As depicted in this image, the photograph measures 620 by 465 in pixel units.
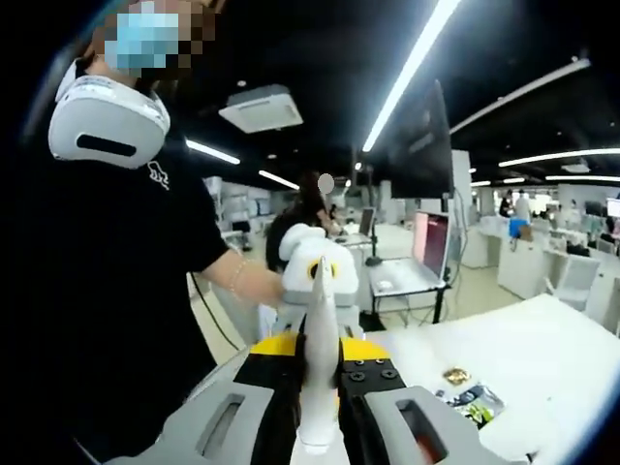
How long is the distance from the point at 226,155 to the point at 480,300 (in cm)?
575.4

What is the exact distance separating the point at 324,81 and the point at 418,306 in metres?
3.033

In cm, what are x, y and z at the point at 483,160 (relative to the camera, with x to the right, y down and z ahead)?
(436.6, -221.0, 392.7)

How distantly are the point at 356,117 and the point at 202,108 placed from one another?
2.538m

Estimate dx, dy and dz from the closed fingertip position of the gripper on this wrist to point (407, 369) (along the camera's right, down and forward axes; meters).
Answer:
(0.208, 0.275, 0.294)

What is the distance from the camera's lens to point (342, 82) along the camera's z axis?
6.792ft

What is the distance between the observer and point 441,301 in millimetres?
788

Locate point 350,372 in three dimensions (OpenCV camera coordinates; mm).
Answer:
(12, 54, 72)

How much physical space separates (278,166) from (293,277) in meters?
5.681

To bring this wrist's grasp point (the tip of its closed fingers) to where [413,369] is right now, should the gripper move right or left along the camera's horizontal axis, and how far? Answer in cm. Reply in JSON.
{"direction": "right", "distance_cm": 22.3}

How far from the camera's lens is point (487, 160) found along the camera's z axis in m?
3.874

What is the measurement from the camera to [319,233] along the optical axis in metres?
0.237

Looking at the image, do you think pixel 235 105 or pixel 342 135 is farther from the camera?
pixel 342 135

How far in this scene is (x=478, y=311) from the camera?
1.778 metres

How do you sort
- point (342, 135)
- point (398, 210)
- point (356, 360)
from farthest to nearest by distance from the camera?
point (398, 210) → point (342, 135) → point (356, 360)

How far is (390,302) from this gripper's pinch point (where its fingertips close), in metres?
2.342

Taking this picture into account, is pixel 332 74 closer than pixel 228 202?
Yes

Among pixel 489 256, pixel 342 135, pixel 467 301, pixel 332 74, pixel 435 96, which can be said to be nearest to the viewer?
pixel 435 96

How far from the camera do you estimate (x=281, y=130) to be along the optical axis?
352.5 centimetres

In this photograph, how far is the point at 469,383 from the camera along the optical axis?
1.009 feet

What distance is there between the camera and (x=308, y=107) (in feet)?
8.893

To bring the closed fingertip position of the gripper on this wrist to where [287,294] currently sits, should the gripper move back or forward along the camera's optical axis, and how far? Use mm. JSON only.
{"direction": "forward", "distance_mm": 79}

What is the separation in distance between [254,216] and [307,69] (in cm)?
403.2

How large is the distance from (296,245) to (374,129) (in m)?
3.663

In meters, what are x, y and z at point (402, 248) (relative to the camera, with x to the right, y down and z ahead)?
(0.788, 0.065, 1.912)

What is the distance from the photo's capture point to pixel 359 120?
3.182m

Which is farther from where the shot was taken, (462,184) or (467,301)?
(462,184)
